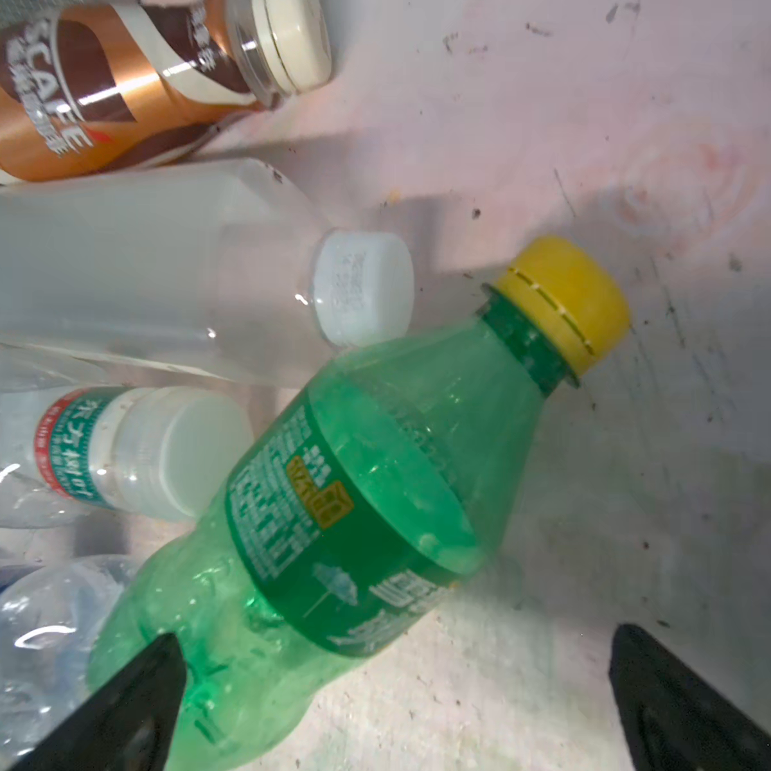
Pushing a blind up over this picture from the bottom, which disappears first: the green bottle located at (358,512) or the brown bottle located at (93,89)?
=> the green bottle
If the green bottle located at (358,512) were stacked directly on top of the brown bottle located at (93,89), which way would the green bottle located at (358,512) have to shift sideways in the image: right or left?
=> left
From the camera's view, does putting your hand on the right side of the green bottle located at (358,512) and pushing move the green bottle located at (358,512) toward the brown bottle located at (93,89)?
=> yes
